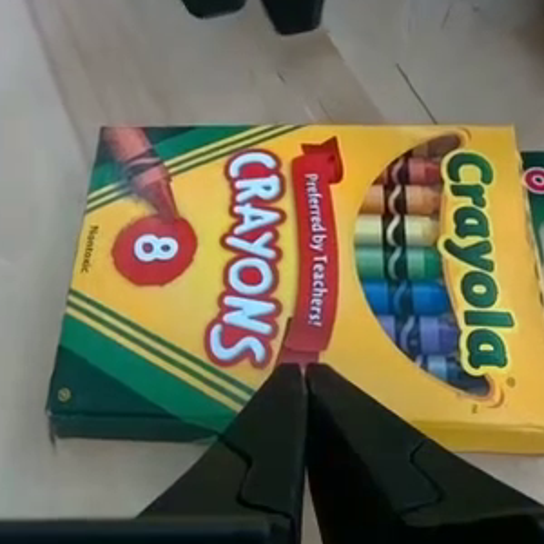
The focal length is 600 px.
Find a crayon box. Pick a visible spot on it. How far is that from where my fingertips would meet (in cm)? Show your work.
Where the fingertips would meet: at (317, 403), depth ≈ 10.9 cm
Crayon box: at (300, 245), depth ≈ 12.3 cm
Ahead = object depth - fingertip depth = 12.3 - 10.9 = 1.4 cm
Right of the fingertips ≈ -0.2 cm
Down from the fingertips ≈ -3.0 cm
Straight-line distance = sqrt(ahead^2 + right^2 + down^2) = sqrt(1.4^2 + (-0.2)^2 + (-3.0)^2) = 3.3 cm
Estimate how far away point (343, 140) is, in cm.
13.5
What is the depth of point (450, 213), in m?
0.12
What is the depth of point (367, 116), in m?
0.15
